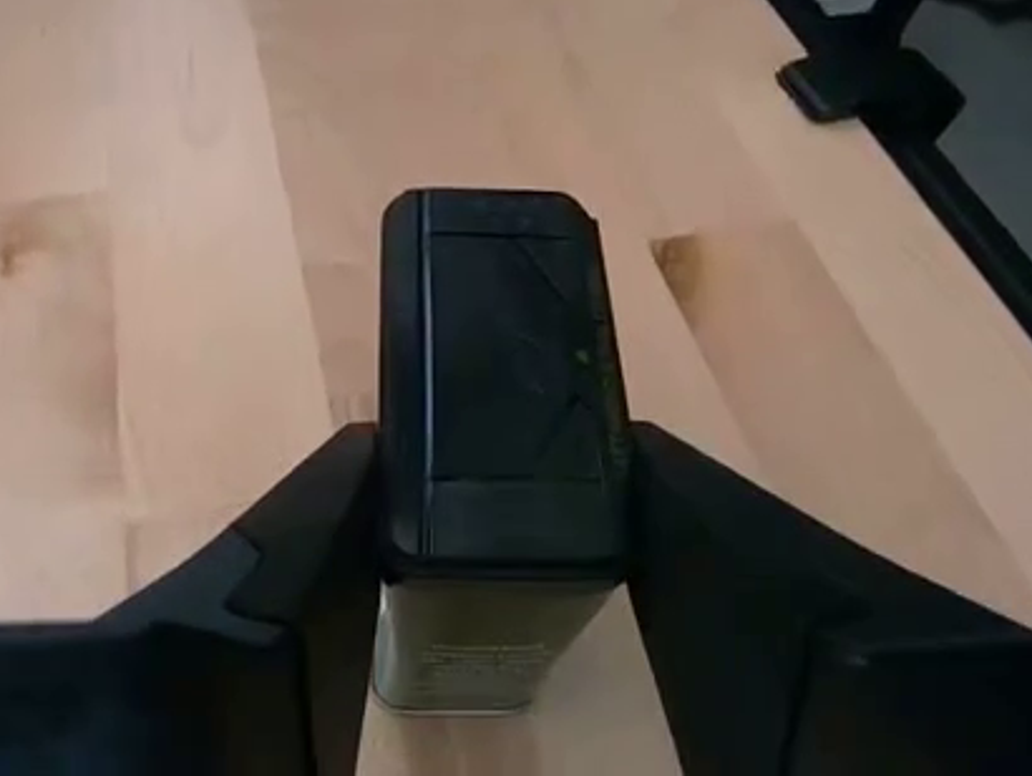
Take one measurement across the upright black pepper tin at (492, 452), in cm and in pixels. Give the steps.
Actual size ≈ 3.0 cm
Endpoints: (378, 451), (630, 454)
Apparent size = √((630 − 378)² + (454 − 451)²) = 252 px
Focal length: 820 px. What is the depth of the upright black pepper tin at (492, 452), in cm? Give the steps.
Depth = focal length × actual size ÷ apparent size = 820 × 3.0 ÷ 252 = 9.8 cm
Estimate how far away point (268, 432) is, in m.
0.185
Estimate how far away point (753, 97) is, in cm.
26.5
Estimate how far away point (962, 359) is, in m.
0.209
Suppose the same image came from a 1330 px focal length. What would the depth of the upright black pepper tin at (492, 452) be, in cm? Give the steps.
Depth = focal length × actual size ÷ apparent size = 1330 × 3.0 ÷ 252 = 15.8 cm
